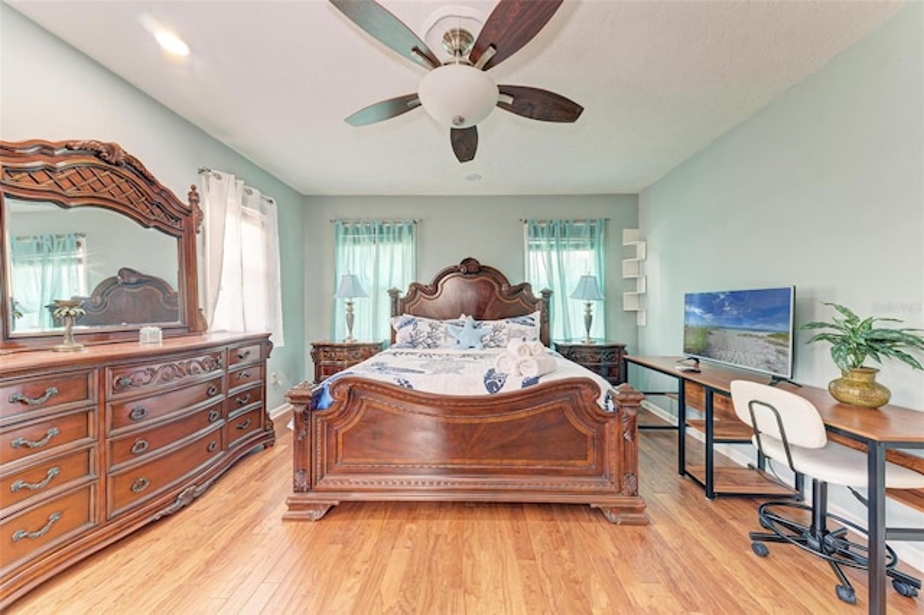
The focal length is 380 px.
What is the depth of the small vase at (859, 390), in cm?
175.4
